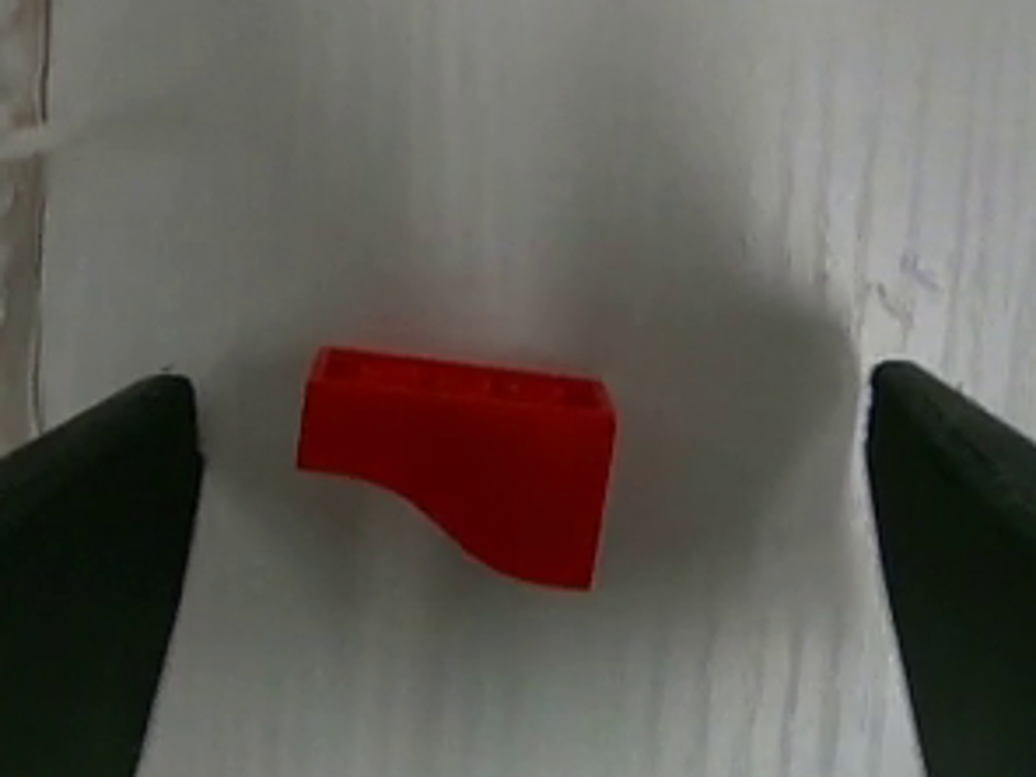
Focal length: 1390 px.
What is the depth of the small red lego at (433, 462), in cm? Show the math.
Physical span ≈ 3.1 cm
Endpoints: (302, 444), (603, 487)
Span in pixels = √((603 − 302)² + (487 − 444)²) = 304 px
Depth = focal length × physical span / span in pixels = 1390 × 3.1 / 304 = 14.2 cm
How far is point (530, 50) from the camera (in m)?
0.151
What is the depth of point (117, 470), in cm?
12.3
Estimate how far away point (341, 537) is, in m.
0.156
